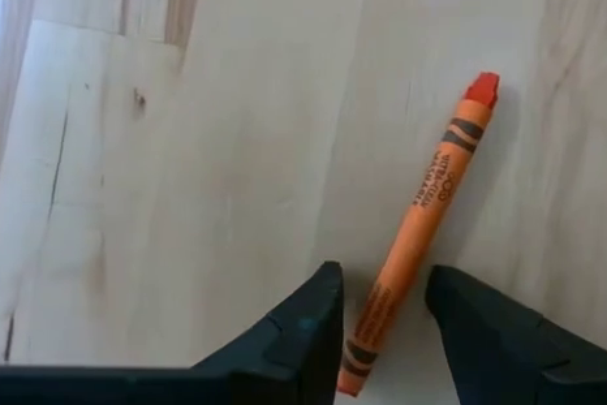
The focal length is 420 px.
Q1. Next: overall length of the orange crayon. Tell me briefly.
A1. Around 76 millimeters long.

Q2. What depth would a depth sensor at the camera report for the orange crayon? Answer in a sentence.
A2. The camera is 89 millimeters from the orange crayon.

